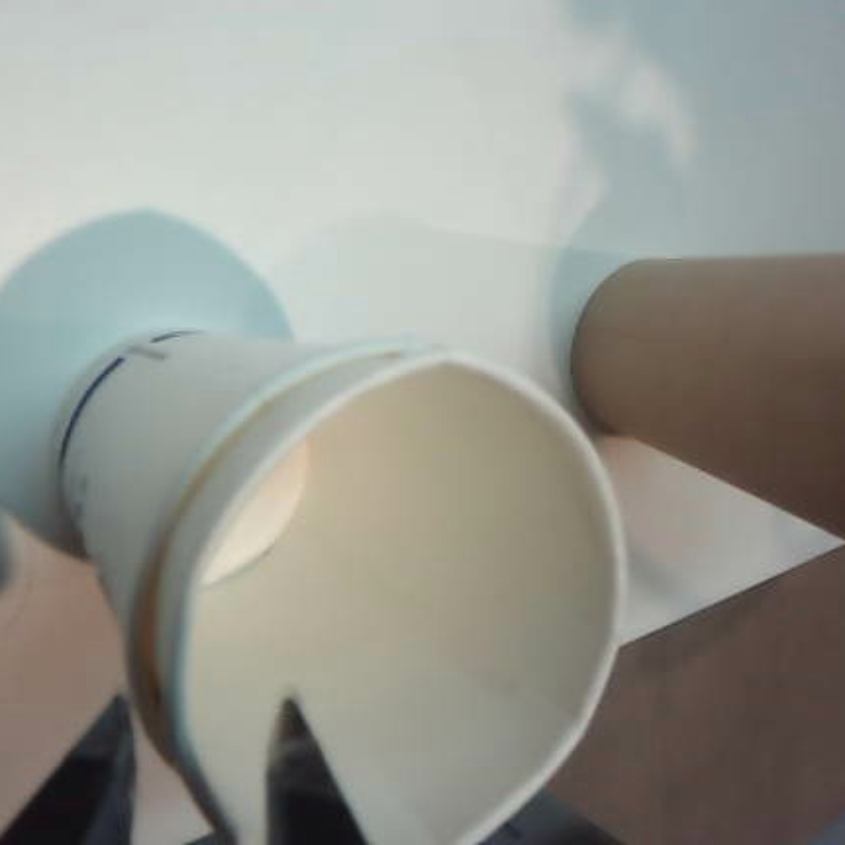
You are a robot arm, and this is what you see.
1. Which way, leftward or rightward in the camera's view, must the brown cup at (751, 365) be slid to knock into the white cup at (363, 532)?
(A) rightward (B) leftward
(B)
2. A crop window starts centred on the image; to move it farther from the brown cup at (751, 365), should it slide right or left?
(A) left (B) right
(A)
